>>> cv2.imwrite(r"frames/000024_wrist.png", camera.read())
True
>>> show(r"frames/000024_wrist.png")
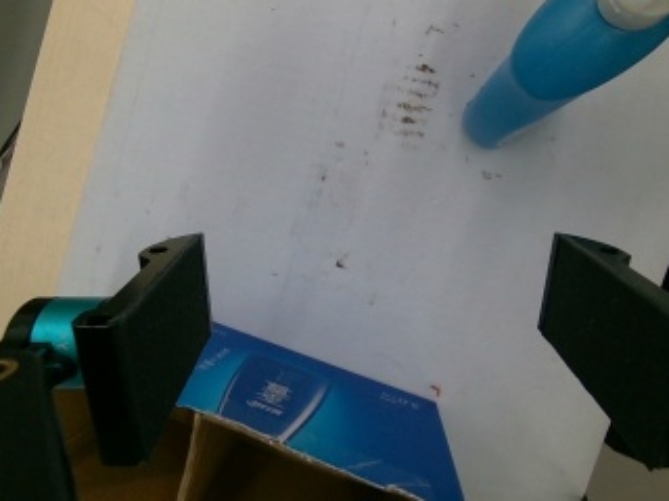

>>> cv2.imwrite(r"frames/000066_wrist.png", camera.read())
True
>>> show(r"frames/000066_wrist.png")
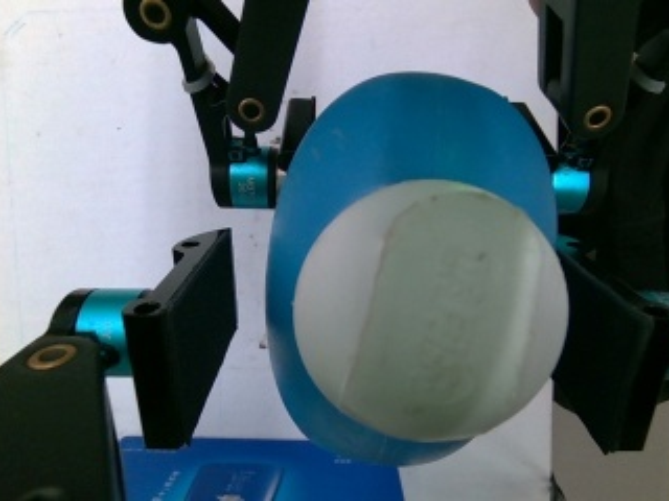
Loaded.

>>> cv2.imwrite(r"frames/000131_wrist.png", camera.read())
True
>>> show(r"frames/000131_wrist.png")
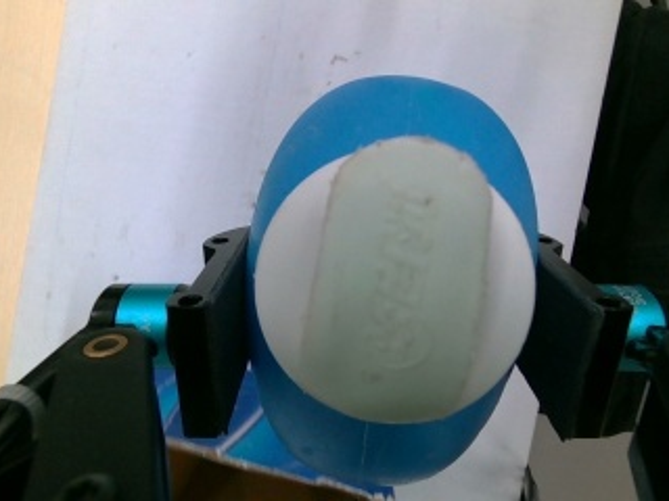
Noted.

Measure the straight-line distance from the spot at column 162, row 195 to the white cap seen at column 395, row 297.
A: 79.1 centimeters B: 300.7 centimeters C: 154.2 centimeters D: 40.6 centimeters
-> D
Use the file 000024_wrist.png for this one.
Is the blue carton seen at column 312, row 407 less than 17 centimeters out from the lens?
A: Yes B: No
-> B
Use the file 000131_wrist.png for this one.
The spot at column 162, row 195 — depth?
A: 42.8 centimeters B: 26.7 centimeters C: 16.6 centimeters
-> A
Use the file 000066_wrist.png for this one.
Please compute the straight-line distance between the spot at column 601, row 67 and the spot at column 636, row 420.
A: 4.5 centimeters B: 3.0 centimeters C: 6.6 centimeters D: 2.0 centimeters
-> C
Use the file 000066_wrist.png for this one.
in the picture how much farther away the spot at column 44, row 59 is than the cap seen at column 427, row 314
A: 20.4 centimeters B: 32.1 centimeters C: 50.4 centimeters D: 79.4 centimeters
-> B
